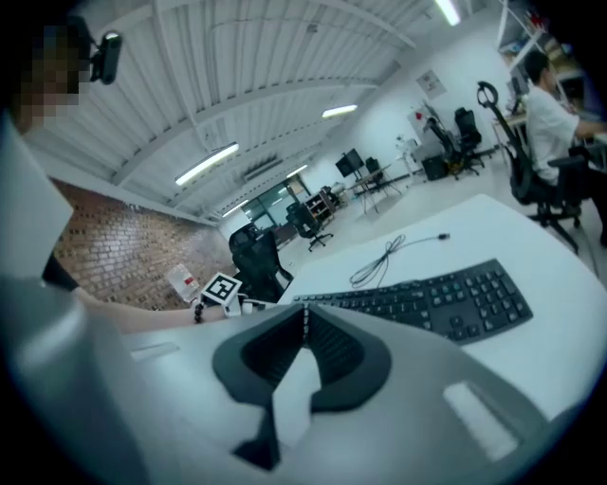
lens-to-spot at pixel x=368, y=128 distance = 3.7 meters
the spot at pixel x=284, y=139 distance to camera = 3.7 meters
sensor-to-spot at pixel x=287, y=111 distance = 2.7 meters
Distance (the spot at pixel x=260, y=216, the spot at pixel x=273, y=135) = 2.7 meters
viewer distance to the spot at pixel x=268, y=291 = 1.2 meters
